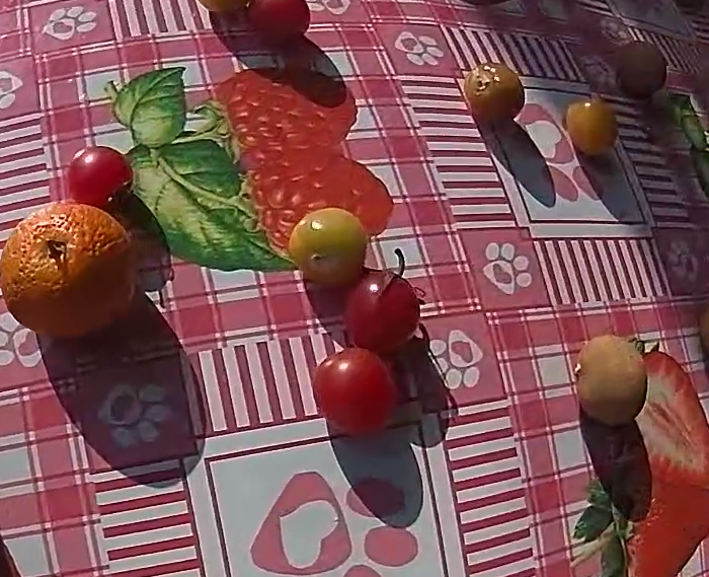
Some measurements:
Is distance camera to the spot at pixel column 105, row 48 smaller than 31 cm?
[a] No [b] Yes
[b]
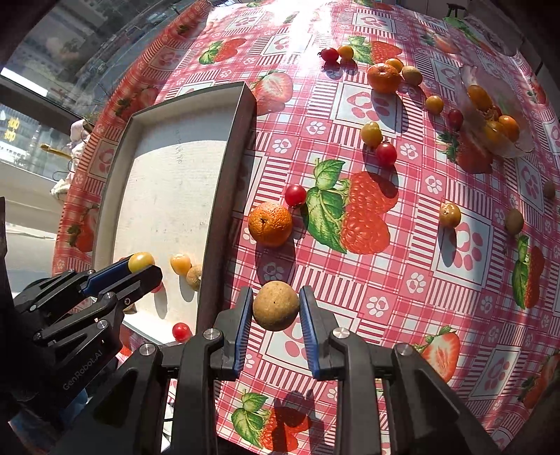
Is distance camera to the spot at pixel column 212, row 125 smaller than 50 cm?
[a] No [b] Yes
[b]
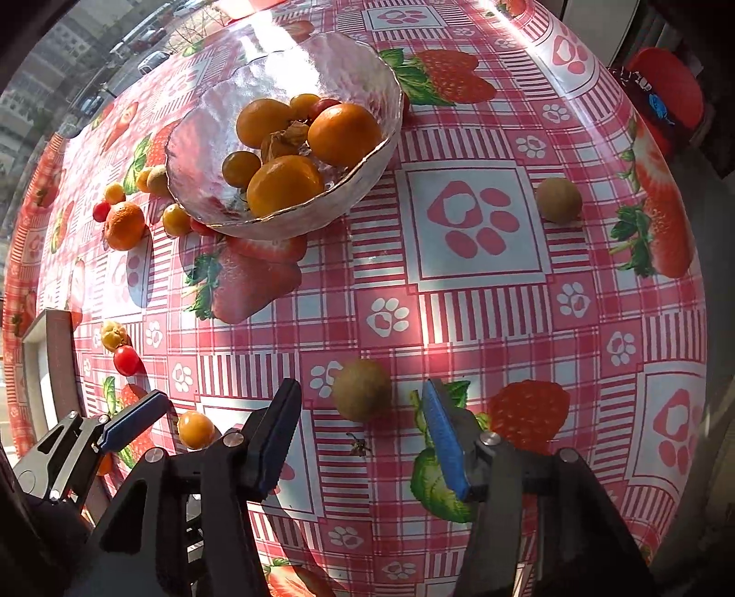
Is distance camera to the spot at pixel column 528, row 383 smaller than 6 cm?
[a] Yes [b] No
[b]
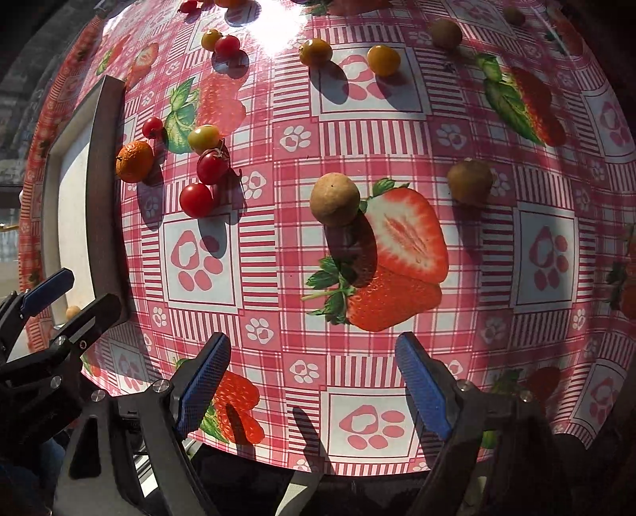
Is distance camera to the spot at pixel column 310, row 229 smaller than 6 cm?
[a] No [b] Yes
[a]
